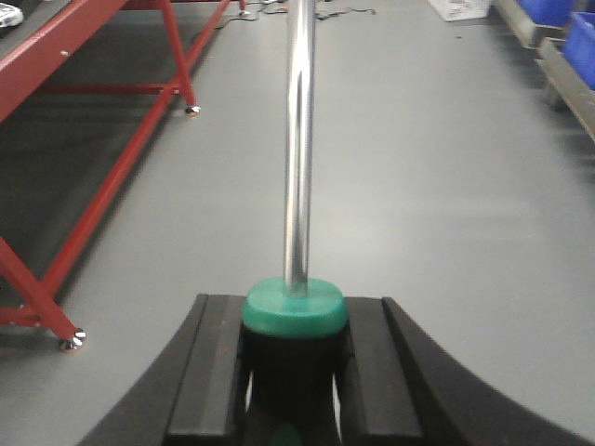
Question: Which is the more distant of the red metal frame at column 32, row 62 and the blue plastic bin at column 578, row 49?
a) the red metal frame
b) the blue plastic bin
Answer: b)

